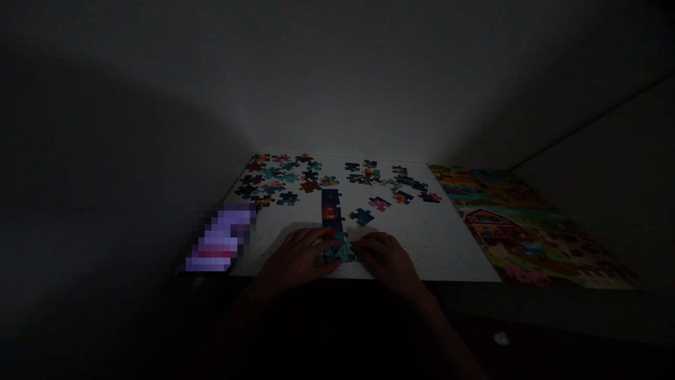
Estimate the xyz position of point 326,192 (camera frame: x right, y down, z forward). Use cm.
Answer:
(-2.1, 0.6, 43.4)

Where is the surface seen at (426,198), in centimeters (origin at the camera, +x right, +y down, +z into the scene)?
(25.4, 2.8, 45.6)

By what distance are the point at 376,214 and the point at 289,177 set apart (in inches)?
10.64

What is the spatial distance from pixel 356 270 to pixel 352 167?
375 mm

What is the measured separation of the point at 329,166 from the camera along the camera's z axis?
20.43 inches

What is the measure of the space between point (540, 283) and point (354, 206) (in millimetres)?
405

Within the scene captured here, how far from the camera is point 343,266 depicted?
0.969ft

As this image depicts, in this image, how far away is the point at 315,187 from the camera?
1.463 feet

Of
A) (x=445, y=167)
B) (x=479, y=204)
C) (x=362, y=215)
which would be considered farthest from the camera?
(x=445, y=167)

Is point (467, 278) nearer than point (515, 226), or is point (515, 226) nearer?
point (467, 278)

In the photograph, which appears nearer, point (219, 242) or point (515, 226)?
point (219, 242)

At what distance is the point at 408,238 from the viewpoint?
1.170ft

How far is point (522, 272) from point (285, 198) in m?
0.537

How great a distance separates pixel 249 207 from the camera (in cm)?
35.5

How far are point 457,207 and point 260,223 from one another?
0.497 m

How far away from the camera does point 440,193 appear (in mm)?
476

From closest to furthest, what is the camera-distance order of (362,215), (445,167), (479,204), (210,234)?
(210,234) → (362,215) → (479,204) → (445,167)

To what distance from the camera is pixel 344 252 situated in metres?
0.319

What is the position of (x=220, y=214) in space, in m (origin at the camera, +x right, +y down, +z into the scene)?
(-0.219, 0.061, 0.314)

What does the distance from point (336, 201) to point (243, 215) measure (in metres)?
0.208

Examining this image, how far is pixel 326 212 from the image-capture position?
38.7 cm

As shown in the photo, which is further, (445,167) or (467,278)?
(445,167)

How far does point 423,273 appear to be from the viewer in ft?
1.017
